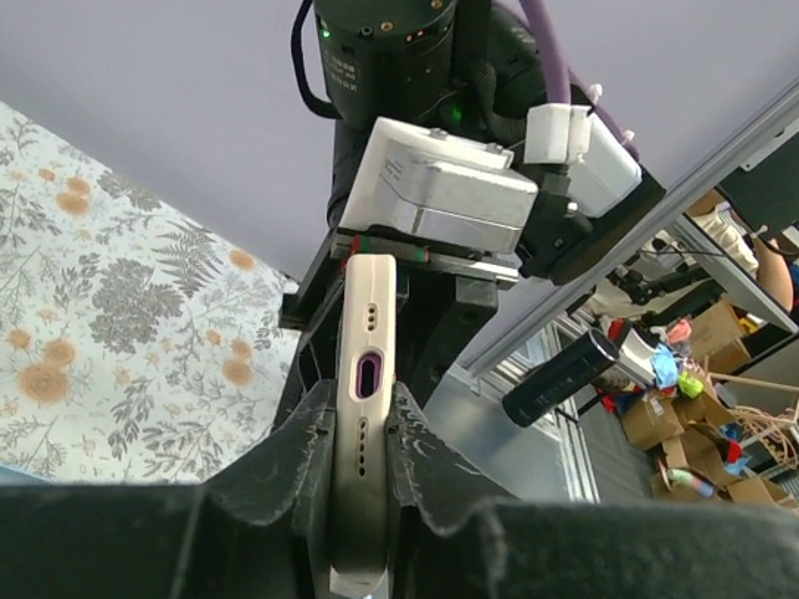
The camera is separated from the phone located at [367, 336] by 124 millimeters.
